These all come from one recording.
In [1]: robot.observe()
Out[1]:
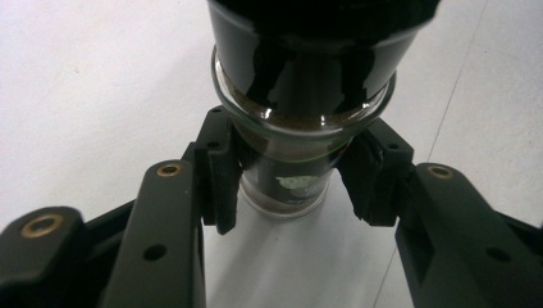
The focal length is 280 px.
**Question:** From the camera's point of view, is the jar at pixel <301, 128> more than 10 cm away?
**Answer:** No.

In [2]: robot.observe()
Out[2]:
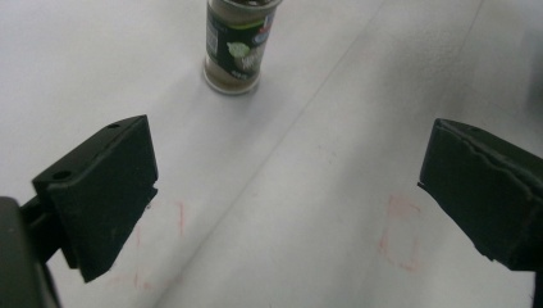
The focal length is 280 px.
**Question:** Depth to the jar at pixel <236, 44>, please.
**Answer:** 15.3 cm.

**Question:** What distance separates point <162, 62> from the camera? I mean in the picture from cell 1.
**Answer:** 16.5 cm.

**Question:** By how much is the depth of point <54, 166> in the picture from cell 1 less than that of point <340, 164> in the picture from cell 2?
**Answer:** 6.0 cm.

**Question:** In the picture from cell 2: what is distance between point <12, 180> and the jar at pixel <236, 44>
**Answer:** 14.0 cm.

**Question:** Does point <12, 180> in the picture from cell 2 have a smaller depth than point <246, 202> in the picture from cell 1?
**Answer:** No.

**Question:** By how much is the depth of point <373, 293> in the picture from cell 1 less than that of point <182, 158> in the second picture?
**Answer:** 6.0 cm.

